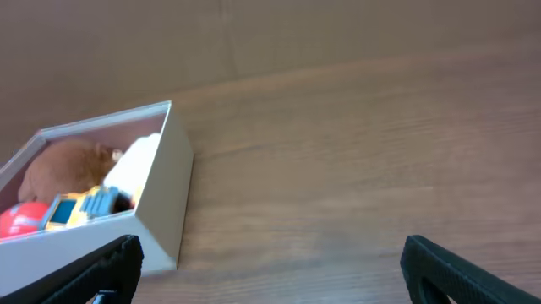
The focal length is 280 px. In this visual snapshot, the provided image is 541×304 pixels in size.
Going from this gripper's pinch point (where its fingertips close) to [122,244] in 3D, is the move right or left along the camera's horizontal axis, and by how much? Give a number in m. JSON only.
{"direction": "left", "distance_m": 0.046}

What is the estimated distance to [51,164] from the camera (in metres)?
0.318

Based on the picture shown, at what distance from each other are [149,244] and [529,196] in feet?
1.207

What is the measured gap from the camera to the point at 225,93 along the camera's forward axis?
572mm

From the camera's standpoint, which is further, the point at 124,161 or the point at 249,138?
the point at 249,138

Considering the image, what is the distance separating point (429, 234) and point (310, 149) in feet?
0.582

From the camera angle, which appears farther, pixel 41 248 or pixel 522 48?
pixel 522 48

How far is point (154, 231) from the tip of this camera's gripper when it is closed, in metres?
0.186

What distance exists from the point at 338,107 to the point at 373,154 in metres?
0.129

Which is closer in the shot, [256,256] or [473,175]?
[256,256]

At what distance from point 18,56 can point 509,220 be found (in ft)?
2.932

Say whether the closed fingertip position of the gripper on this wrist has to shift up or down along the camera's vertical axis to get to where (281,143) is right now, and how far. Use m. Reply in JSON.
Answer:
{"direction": "up", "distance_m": 0.045}

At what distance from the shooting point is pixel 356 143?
0.376m

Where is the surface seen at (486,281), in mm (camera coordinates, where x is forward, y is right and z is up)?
(61, 49, -29)

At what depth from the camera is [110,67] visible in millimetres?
612

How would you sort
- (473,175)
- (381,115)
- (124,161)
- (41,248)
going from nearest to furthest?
(41,248) → (473,175) → (124,161) → (381,115)

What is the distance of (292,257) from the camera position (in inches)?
10.41

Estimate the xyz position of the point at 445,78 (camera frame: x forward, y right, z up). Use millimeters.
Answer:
(461, 300, 122)

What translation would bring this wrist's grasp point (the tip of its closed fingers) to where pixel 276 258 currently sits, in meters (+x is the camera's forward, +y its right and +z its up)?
(0.172, 0.009, -0.070)

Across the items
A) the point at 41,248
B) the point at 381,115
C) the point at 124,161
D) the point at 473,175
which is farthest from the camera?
the point at 381,115

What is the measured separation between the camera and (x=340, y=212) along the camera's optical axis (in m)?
0.295

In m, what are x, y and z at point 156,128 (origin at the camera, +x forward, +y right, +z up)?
(0.389, -0.158, 0.031)

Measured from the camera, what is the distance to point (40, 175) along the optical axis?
311 mm

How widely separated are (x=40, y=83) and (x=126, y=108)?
23.6 cm

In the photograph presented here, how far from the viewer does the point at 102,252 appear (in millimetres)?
77

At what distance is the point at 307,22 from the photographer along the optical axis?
542mm

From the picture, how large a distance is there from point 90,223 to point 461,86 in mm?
527
